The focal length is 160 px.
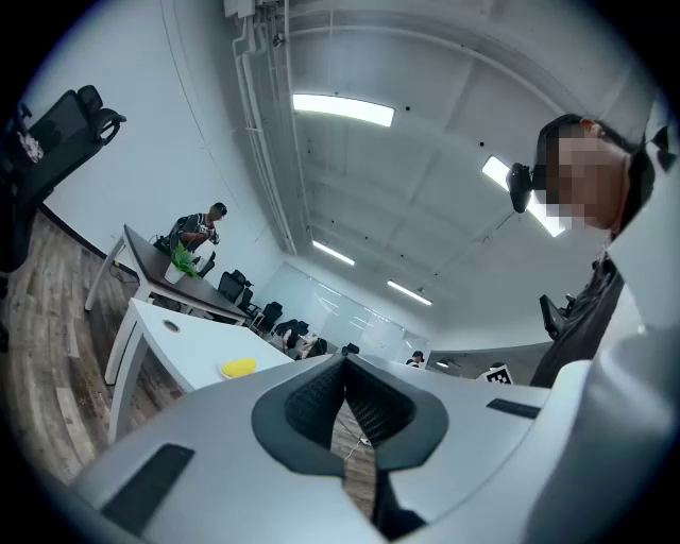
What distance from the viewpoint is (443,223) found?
278.9 centimetres

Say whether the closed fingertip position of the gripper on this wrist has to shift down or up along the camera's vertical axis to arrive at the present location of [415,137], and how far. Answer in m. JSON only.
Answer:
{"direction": "up", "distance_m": 2.100}

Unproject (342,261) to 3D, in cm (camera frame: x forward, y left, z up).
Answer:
(510.6, -0.6, 36.1)

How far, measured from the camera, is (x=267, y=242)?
4217mm

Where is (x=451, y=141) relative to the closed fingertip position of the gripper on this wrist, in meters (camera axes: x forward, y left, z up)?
(1.535, -1.541, 1.933)

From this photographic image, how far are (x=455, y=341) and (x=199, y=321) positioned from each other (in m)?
4.63

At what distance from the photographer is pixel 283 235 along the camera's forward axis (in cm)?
428.9

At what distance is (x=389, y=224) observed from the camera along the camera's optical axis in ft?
11.61

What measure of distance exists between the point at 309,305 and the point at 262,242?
7.135 feet

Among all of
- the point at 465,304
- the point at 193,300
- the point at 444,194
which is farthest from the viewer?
the point at 465,304

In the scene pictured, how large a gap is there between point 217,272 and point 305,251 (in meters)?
2.82

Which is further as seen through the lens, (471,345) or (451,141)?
(471,345)

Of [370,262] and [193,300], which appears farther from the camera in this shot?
[370,262]

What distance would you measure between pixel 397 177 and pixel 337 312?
357.1 centimetres

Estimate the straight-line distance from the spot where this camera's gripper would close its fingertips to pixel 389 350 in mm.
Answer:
4542

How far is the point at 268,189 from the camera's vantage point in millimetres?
2858

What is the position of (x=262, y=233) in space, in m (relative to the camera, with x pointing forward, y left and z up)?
(3.890, 2.079, 1.048)

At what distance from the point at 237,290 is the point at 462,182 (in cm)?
414.2

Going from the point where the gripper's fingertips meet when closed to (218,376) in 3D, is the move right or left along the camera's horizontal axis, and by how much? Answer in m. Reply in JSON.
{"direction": "left", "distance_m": 0.351}

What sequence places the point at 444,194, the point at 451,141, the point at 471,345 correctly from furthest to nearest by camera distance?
1. the point at 471,345
2. the point at 444,194
3. the point at 451,141

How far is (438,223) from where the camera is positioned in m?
2.85

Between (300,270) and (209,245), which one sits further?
(300,270)

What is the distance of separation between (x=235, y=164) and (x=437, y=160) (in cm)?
341.6

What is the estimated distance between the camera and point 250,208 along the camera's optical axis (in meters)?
3.13

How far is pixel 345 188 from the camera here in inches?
130.74

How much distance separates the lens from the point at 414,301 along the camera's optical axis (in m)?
4.56

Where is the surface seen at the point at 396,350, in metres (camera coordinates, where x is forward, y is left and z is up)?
(3.982, -1.469, -2.085)
